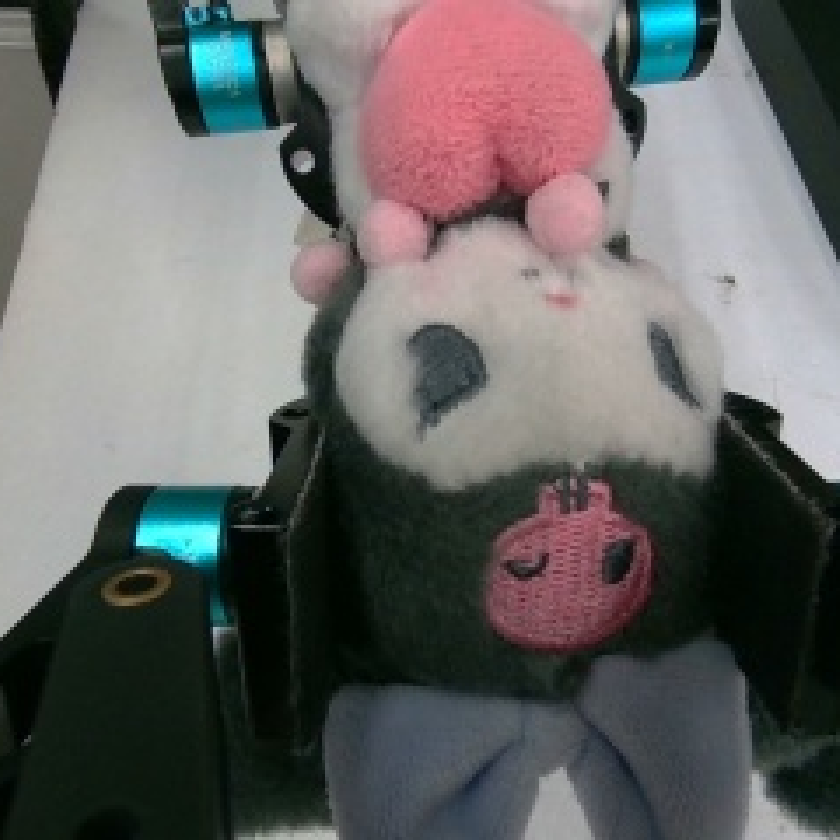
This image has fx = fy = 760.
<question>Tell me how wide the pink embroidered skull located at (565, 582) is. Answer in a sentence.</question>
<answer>The pink embroidered skull located at (565, 582) is roughly 1.5 centimeters across.</answer>
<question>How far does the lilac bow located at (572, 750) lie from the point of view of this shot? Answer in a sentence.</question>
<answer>Relative to the camera, the lilac bow located at (572, 750) sits at a depth of 6.9 centimeters.</answer>
